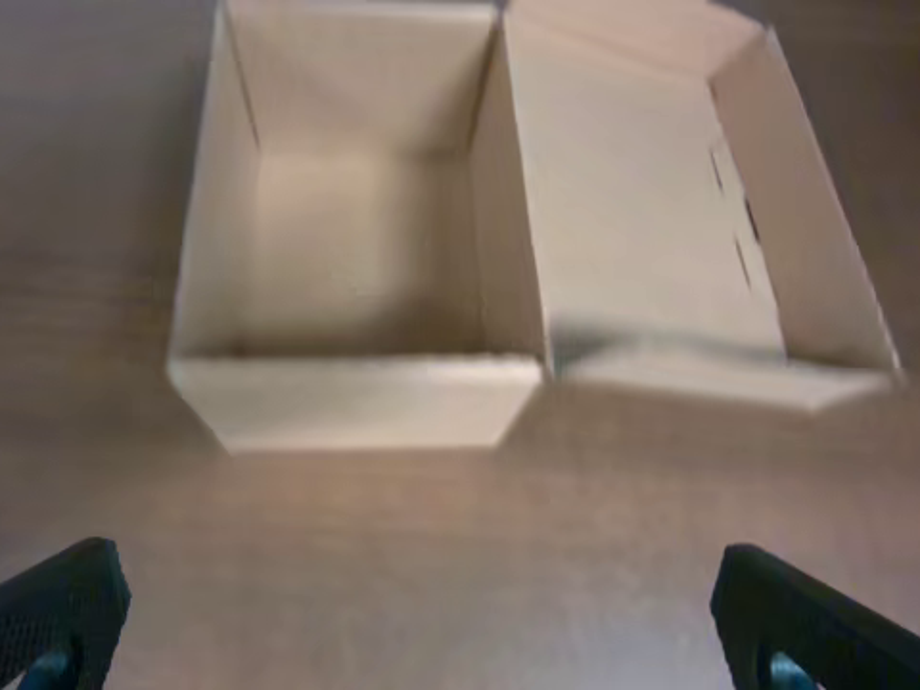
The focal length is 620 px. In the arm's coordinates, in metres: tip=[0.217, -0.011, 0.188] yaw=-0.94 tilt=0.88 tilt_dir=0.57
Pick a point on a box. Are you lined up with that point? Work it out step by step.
Box: pixel (514, 202)
Spot straight below the gripper: (390, 616)
Offset right in the image ≈ 0.047 m
Offset up in the image ≈ 0.168 m
Image right, in the arm's axes = (cos(yaw), sin(yaw)) = (cos(-0.94), sin(-0.94)) = (0.590, -0.808)
Image up, in the arm's axes = (-sin(yaw), cos(yaw)) = (0.808, 0.590)
Move = offset right × image right + offset up × image up = 0.047 × (0.590, -0.808) + 0.168 × (0.808, 0.590) = (0.163, 0.061) m
Goal = tip + move = (0.217, -0.011) + (0.163, 0.061) = (0.380, 0.050) m
Distance to move = √(0.163² + 0.061²) = 0.174 m
Lined up (within 0.02 m)? 0.174 ≥ 0.02, so no
